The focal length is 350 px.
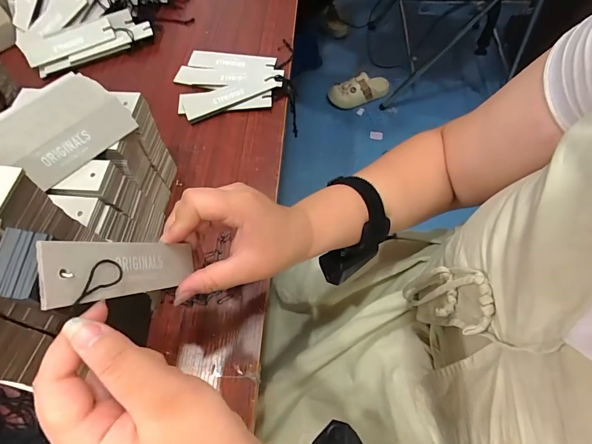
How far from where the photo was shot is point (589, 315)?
0.183 m

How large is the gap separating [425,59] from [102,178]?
4.930 ft

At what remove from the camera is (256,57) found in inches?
20.36

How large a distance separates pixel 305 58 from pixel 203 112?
1091 mm

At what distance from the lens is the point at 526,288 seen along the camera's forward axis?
21.3 centimetres

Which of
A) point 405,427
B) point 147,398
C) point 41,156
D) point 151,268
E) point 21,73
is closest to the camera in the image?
point 147,398

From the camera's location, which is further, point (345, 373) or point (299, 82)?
point (299, 82)

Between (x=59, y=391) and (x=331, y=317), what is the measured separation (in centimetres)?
41.1

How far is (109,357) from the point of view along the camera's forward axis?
0.161 metres

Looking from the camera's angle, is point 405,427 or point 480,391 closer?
point 480,391

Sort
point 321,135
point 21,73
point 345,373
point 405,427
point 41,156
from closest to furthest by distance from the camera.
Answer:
point 41,156 → point 405,427 → point 345,373 → point 21,73 → point 321,135

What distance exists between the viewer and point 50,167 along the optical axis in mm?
301

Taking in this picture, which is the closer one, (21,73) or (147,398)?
(147,398)

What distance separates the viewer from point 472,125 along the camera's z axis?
0.351 metres

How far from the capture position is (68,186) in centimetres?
30.6

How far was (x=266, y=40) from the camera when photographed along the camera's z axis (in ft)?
1.749

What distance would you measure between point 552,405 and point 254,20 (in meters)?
0.594

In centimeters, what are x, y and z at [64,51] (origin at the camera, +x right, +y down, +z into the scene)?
(-34.1, -25.2, 51.8)

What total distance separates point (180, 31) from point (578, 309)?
60.6 centimetres

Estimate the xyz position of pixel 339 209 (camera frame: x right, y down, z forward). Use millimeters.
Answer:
(40, -11, 327)

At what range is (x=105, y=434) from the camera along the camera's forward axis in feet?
0.522

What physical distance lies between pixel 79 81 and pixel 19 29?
33.9 centimetres

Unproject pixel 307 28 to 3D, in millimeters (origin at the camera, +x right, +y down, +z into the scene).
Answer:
(45, -795, 1440)
